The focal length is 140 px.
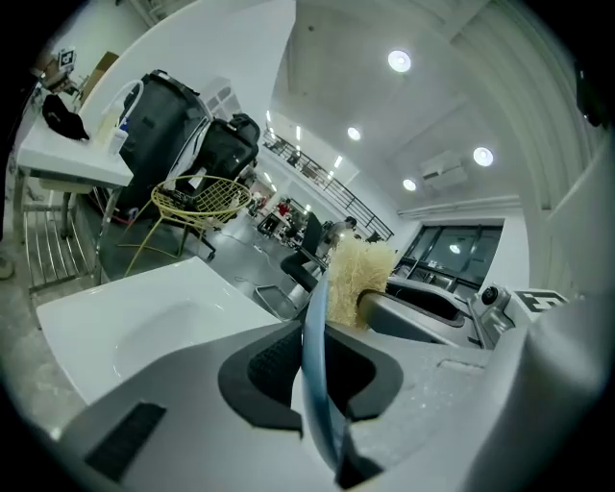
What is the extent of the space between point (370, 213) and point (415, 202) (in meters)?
2.031

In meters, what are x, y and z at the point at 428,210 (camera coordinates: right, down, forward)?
(4.344, -1.326, 4.193)

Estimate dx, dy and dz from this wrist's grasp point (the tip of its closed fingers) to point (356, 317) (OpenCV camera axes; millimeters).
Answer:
(37, 8, 7)

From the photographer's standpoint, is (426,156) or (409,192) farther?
(409,192)

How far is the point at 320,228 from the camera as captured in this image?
1605mm

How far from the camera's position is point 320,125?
16.444 ft

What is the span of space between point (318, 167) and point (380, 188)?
2.745m

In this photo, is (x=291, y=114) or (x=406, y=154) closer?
(x=406, y=154)

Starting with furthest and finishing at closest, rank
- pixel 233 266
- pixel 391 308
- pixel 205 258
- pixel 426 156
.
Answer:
pixel 426 156 → pixel 233 266 → pixel 205 258 → pixel 391 308

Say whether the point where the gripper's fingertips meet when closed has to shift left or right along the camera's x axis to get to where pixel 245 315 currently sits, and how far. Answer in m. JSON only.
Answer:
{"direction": "left", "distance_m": 0.168}

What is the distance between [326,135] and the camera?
17.268 ft

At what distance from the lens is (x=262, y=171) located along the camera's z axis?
17.634 ft

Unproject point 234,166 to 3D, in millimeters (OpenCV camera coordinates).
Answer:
(-494, -572, 884)

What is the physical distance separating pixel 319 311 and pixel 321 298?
0.033ft

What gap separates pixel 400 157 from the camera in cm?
419.7

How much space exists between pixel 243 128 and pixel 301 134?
621.1 cm

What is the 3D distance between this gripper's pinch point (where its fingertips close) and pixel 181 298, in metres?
0.315

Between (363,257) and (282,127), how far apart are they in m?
7.578

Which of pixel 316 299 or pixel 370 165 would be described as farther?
pixel 370 165

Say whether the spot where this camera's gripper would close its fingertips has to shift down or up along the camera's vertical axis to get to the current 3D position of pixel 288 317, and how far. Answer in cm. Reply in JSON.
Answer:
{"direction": "down", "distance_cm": 62.6}

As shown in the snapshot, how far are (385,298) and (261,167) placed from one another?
645.9 cm

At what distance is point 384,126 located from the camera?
11.981 ft

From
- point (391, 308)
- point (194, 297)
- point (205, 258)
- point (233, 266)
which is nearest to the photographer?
point (391, 308)

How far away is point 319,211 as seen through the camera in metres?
5.577

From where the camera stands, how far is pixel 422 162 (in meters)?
3.682

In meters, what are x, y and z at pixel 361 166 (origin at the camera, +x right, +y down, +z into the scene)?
(2.358, -3.430, 5.430)

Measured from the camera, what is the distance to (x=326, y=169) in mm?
5628
